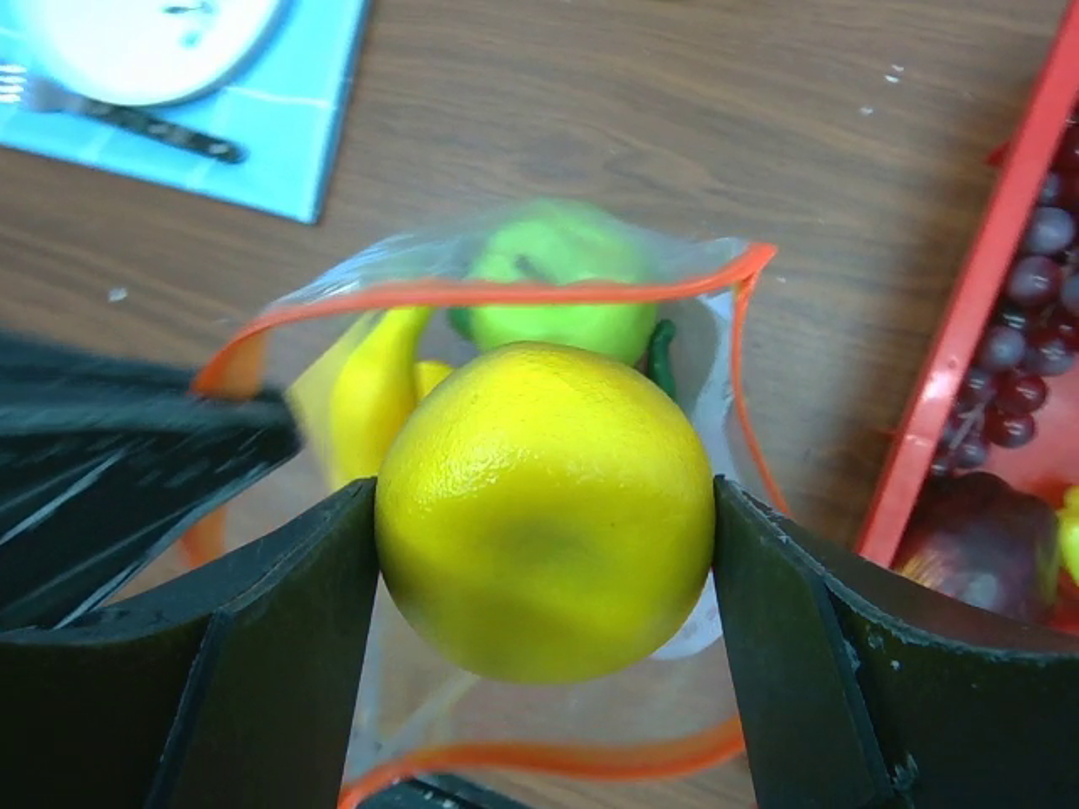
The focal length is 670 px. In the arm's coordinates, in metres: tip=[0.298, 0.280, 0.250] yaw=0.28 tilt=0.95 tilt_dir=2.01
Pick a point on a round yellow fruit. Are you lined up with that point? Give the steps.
Round yellow fruit: pixel (540, 481)
Going straight down, the gripper lands at: (546, 494)
Gap right in the picture ≈ 0.006 m
Gap up in the picture ≈ 0.004 m
Picture right, in the arm's axes = (cos(yaw), sin(yaw)) = (cos(0.28), sin(0.28)) = (0.961, 0.276)
Picture up, in the arm's axes = (-sin(yaw), cos(yaw)) = (-0.276, 0.961)
Move = gap right × picture right + gap up × picture up = 0.006 × (0.961, 0.276) + 0.004 × (-0.276, 0.961) = (0.005, 0.005) m
New position = tip + move = (0.298, 0.280) + (0.005, 0.005) = (0.303, 0.285) m
Distance to move = √(0.005² + 0.005²) = 0.007 m
Lined up (within 0.02 m)? 0.007 < 0.02, so yes
